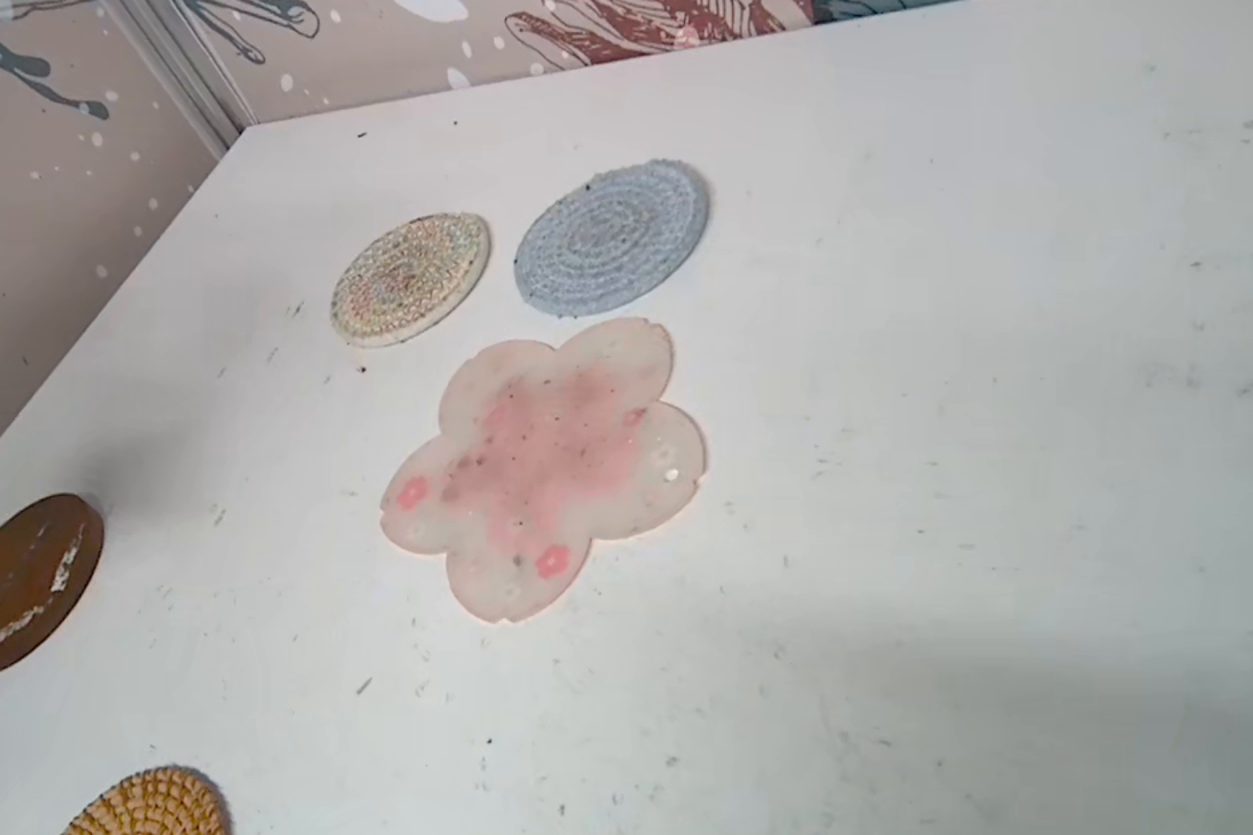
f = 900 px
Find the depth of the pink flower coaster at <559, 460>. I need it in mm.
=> 401 millimeters
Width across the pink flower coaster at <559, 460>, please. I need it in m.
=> 0.142 meters
